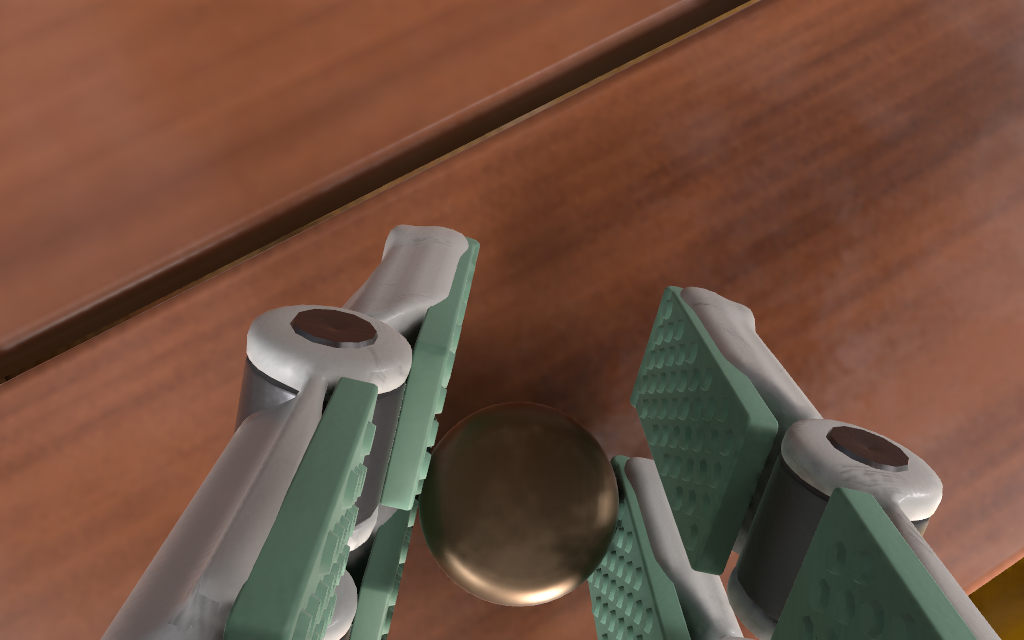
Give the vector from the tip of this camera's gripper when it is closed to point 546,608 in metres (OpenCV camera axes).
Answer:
(0.003, 0.029, 0.026)

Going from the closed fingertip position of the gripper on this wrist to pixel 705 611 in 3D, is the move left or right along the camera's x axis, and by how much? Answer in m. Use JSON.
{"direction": "right", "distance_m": 0.021}

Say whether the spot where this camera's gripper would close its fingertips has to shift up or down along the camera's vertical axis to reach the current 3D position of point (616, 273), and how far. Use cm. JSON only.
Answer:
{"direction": "up", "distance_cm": 2.9}

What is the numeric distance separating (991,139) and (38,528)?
7.44 inches

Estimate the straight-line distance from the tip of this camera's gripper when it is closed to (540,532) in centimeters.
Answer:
1.1

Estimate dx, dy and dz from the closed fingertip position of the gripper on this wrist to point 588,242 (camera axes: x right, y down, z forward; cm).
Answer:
(1.1, -3.4, 3.7)

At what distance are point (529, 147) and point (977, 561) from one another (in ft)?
0.367

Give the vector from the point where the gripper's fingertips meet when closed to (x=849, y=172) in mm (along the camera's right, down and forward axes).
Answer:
(62, -49, 46)

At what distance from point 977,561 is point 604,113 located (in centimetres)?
10.7

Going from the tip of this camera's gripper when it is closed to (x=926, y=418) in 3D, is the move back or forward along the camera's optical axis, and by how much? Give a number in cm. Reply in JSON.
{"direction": "forward", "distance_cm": 4.0}

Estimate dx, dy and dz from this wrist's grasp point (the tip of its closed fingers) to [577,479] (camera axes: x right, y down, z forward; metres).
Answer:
(0.006, 0.003, 0.004)

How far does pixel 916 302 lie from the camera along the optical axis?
0.561ft

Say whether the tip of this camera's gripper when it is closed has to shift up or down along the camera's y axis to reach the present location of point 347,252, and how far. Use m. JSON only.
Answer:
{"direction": "up", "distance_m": 0.032}

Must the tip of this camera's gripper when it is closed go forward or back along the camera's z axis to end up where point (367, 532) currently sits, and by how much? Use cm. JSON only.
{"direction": "back", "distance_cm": 3.6}

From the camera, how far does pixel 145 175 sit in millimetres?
167

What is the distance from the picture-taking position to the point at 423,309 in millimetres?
101

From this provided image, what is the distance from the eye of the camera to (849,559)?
7.9 centimetres

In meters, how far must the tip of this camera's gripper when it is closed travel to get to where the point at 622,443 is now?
0.036

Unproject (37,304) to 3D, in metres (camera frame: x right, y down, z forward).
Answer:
(-0.085, -0.003, 0.161)

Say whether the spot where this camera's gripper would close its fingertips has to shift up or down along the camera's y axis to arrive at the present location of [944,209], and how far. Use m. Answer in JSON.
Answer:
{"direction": "up", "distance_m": 0.042}
